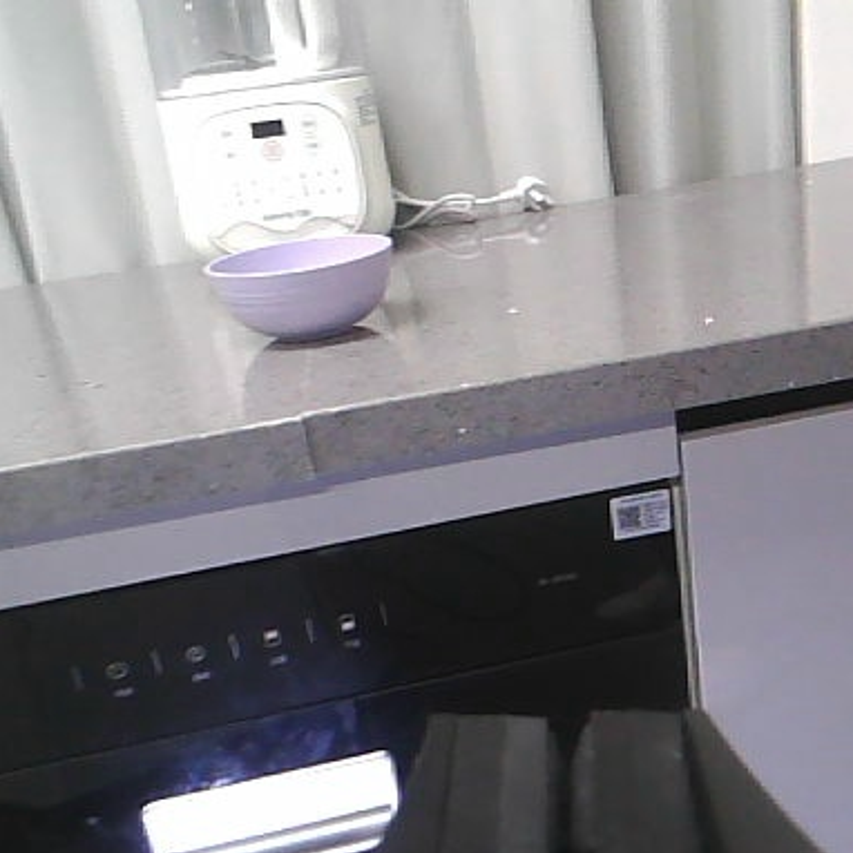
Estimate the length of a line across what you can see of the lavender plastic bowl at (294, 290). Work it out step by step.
True span ≈ 11.6 cm
Endpoints: (221, 300), (387, 279)
Span in the image = sqrt((387 - 221)^2 + (300 - 279)^2) = 167 px
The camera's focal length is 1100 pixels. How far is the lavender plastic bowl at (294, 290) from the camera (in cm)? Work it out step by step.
Distance = focal length * true span / span in the image = 1100 * 11.6 / 167 = 76.4 cm
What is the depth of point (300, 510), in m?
0.676
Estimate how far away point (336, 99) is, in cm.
101.5
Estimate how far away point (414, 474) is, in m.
0.681
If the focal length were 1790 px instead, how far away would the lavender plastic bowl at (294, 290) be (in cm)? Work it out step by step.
Distance = focal length * true span / span in the image = 1790 * 11.6 / 167 = 124.3 cm
